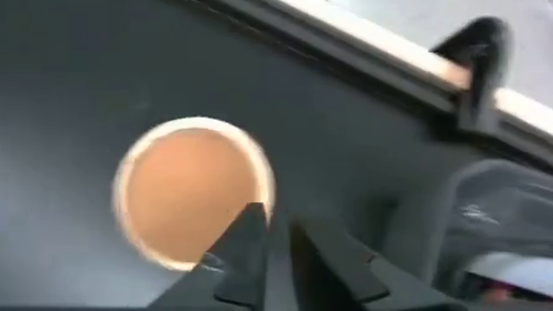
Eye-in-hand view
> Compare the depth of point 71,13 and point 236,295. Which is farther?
point 71,13
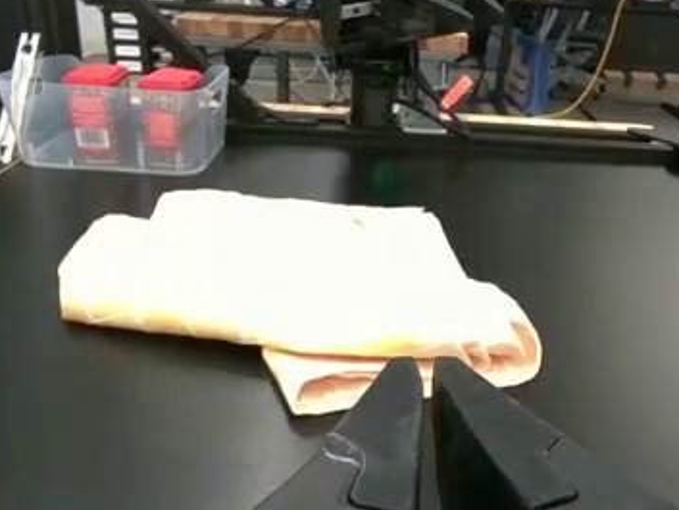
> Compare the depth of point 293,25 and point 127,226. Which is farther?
point 293,25
